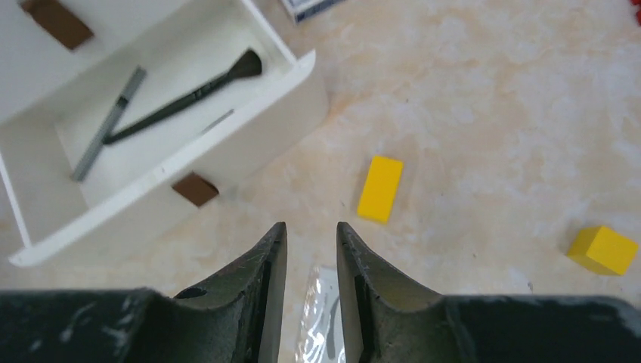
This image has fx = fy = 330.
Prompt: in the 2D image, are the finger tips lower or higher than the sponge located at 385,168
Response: lower

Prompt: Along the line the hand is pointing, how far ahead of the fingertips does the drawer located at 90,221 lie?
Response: about 5 centimeters

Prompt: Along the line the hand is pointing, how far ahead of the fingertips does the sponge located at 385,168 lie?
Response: about 10 centimeters

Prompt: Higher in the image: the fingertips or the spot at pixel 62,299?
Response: the fingertips

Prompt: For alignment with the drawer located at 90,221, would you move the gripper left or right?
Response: left

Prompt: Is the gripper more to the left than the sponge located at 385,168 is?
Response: yes

